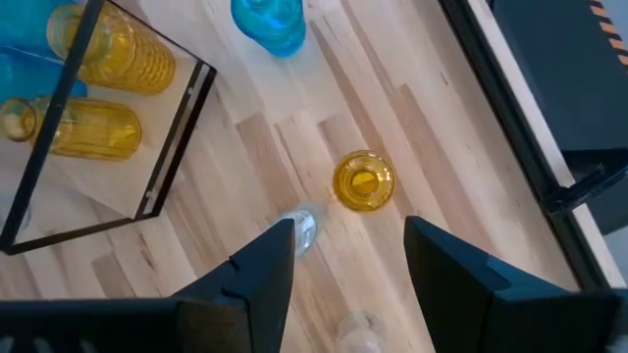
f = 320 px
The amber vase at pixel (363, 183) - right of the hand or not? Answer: Yep.
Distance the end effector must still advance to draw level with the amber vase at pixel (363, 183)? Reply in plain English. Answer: For the fingertips to be even with the amber vase at pixel (363, 183), the arm must advance 166 millimetres.
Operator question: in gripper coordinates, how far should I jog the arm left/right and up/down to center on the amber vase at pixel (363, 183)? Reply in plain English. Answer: In the gripper frame, pointing the fingers straight at the amber vase at pixel (363, 183) calls for a shift of 28 millimetres right and 50 millimetres down.
